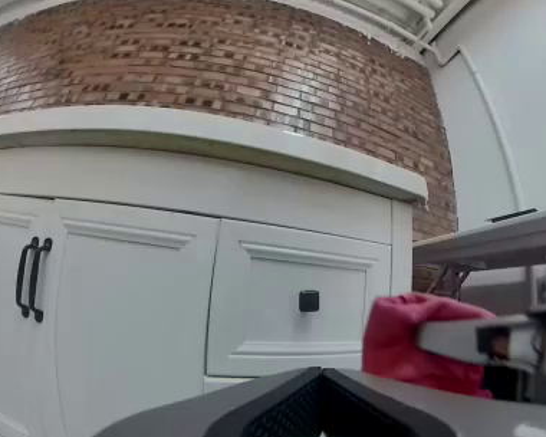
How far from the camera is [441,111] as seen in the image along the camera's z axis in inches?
52.19

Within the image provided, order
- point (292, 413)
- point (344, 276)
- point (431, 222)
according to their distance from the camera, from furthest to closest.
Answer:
1. point (431, 222)
2. point (344, 276)
3. point (292, 413)

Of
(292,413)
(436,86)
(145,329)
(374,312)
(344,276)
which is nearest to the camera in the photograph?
(292,413)

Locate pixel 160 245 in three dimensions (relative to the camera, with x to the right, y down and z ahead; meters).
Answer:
(-0.164, 0.034, 0.305)

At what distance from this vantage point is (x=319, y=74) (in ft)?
3.835

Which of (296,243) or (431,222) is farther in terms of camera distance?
(431,222)

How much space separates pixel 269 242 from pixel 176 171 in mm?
183

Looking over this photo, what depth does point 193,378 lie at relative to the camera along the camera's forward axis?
0.825 ft

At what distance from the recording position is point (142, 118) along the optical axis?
0.314m

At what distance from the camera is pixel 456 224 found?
1.029m

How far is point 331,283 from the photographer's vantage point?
1.047 ft

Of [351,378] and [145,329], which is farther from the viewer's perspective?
[145,329]

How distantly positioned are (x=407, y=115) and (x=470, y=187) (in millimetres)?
612

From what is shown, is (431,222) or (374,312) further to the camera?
(431,222)

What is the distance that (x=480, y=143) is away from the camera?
1.001m

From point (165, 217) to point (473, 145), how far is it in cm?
167.4

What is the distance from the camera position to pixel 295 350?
0.924 ft

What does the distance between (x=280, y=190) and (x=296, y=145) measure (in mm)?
73

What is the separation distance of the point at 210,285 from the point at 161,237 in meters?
0.099

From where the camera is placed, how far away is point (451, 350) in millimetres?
104

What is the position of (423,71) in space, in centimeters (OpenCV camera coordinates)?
(120.4, -134.8, 147.6)

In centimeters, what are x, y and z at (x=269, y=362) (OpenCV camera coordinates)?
(-1.2, 20.6, 27.0)

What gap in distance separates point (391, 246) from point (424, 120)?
4.637 feet
